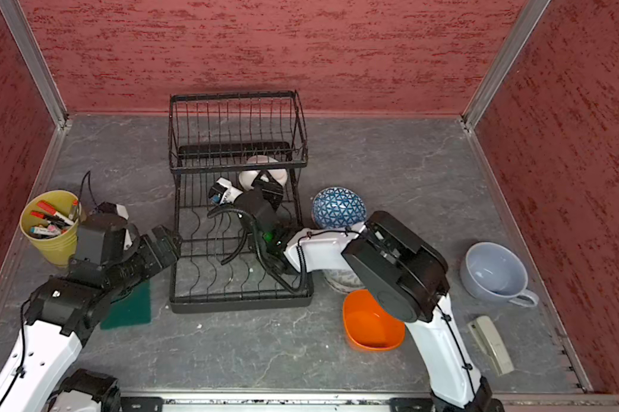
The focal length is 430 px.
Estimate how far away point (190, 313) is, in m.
0.87
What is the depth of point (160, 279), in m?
0.93
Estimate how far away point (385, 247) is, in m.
0.62
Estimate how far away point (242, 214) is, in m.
0.78
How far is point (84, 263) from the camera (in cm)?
58.1
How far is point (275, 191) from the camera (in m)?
0.89
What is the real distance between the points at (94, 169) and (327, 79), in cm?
66.3
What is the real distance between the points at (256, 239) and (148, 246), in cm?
19.6
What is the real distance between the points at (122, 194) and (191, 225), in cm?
20.3
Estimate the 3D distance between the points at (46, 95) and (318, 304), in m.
0.90
